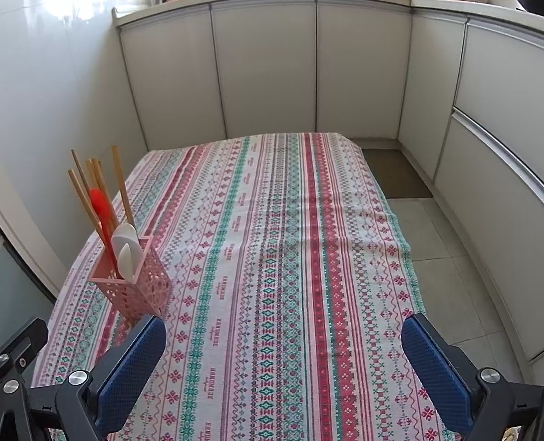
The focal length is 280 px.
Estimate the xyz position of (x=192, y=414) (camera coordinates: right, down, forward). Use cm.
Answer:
(-9.7, 22.7, 26.6)

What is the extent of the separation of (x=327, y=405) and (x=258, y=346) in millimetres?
116

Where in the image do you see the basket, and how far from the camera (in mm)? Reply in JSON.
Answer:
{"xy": [133, 282], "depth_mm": 301}

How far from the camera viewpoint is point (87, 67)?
0.725 m

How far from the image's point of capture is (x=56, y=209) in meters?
0.639

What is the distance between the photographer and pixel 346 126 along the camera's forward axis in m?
1.219

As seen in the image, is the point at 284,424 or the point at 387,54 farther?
the point at 387,54

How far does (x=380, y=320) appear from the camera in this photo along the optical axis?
344 mm

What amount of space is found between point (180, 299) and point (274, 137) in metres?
0.514

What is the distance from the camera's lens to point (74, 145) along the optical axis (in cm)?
71.9

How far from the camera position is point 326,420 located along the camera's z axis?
26.0cm

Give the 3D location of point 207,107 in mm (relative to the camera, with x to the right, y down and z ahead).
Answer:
(-288, -498, 1155)

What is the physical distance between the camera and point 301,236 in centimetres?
47.6

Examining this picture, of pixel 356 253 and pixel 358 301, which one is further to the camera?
pixel 356 253

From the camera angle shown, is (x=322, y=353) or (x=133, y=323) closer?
(x=322, y=353)

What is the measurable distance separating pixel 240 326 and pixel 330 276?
15.1 cm

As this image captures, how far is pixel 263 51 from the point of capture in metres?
0.994

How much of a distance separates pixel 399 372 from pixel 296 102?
3.639 feet
